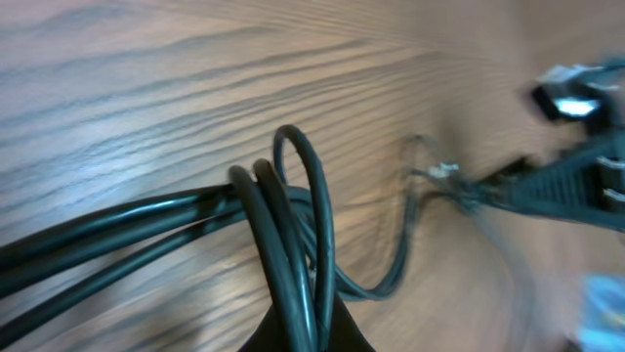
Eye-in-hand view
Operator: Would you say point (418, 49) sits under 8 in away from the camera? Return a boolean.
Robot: False
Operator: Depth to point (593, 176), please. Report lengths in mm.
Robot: The depth is 212 mm.
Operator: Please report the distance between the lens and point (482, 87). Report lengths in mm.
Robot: The depth is 491 mm.
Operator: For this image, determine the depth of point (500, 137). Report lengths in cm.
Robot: The depth is 50.5 cm.
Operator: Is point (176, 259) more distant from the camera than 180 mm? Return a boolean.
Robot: False
